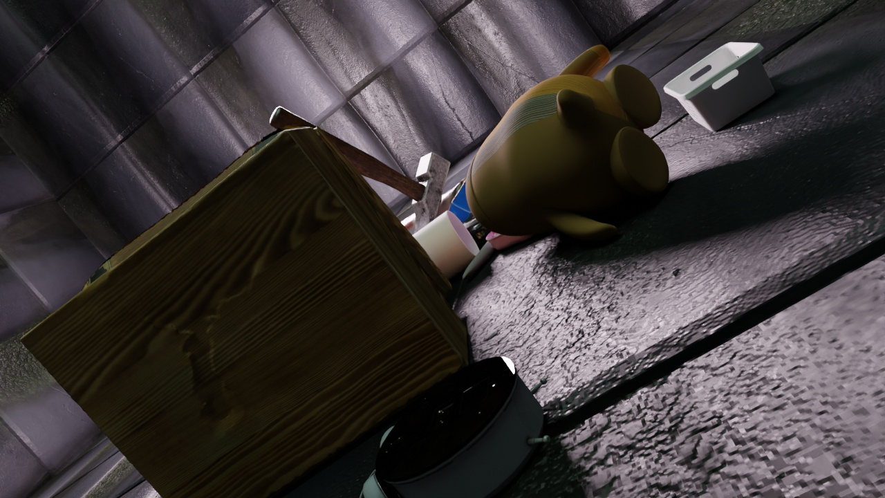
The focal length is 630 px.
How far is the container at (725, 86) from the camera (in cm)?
63.8
